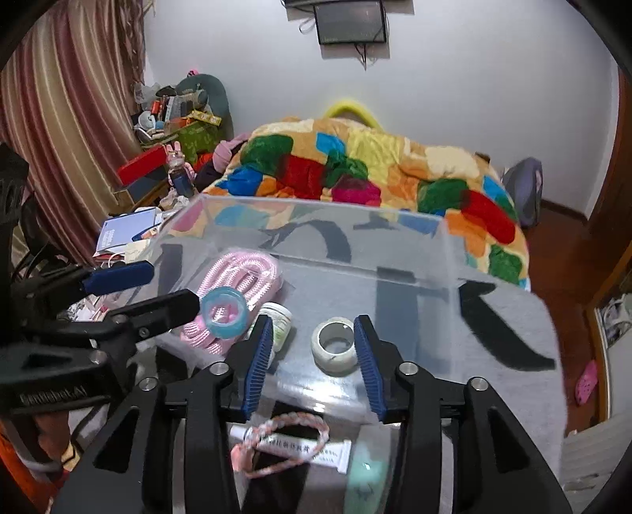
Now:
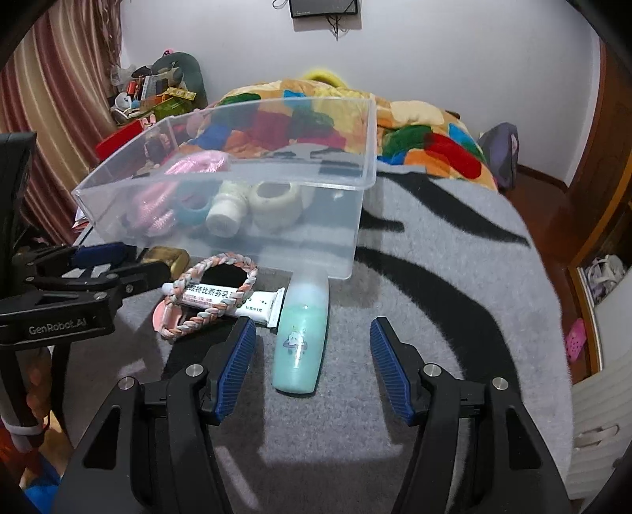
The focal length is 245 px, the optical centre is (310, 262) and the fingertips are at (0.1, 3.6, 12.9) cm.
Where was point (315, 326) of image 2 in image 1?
[379, 479]
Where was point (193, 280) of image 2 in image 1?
[267, 434]
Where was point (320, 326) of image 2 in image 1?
[383, 478]
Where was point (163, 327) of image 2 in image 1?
[242, 470]
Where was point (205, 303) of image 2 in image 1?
[280, 453]
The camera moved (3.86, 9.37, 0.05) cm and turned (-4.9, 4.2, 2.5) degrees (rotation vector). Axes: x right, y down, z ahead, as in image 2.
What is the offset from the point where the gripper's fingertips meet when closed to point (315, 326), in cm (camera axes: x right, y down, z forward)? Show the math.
Match in image 1: (379, 479)
Lens distortion: too large to triangulate
Estimated depth: about 11.8 cm
Right of the camera = (x - centre x) * depth / focal length = (315 - 310) * 11.8 / 245 = 0.2 cm
Down from the camera = (y - centre y) * depth / focal length = (326 - 262) * 11.8 / 245 = 3.1 cm
From the fingertips = (right, down, depth) - fingertips = (0.2, 3.1, 11.8) - (0.1, 3.6, 12.9) = (0.1, -0.5, -1.1) cm
Is that point where the fingertips would close? yes
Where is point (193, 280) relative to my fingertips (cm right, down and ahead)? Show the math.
Match in image 1: (267, 434)
Lens distortion: too large to triangulate
Estimated depth: about 13.9 cm
Right of the camera: about -7.2 cm
Down from the camera: about 1.1 cm
From the fingertips = (right, down, depth) - fingertips = (-7.2, 1.1, 13.9) - (0.1, 3.6, 12.9) = (-7.3, -2.5, 1.0) cm
Is that point where the fingertips would close? no
